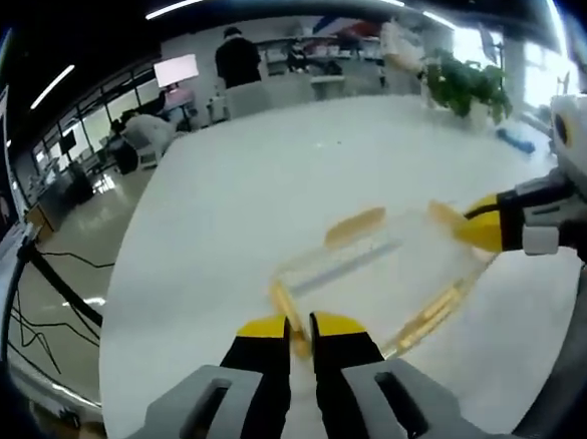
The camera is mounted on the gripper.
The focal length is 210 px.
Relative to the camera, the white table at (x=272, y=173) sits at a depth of 16 in.
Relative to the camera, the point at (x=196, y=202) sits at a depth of 15 in.
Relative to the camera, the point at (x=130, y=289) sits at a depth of 9 in.
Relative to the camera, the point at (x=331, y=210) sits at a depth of 12 in.
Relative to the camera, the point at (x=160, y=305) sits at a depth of 8 in.
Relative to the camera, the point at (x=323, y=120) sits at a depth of 26 in.
